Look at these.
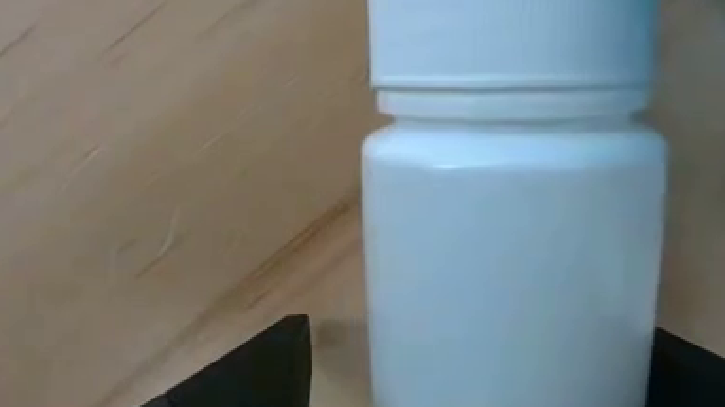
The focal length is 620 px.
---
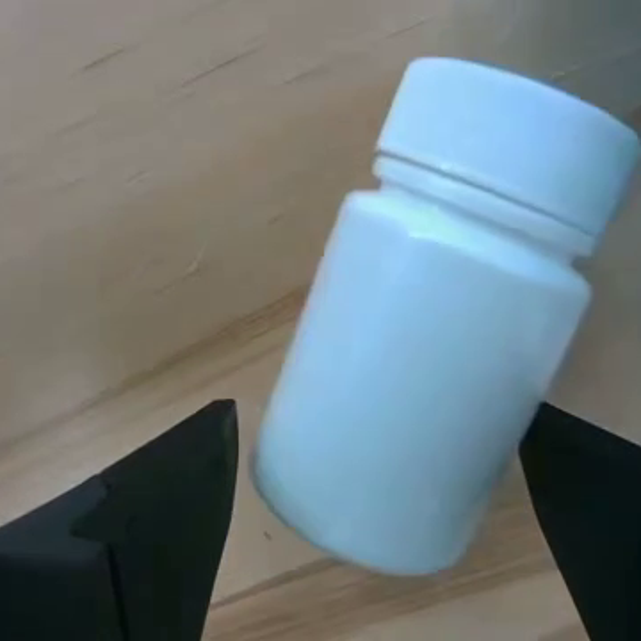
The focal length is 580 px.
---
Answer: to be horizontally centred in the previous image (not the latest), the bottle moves left.
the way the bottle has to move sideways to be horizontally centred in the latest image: left.
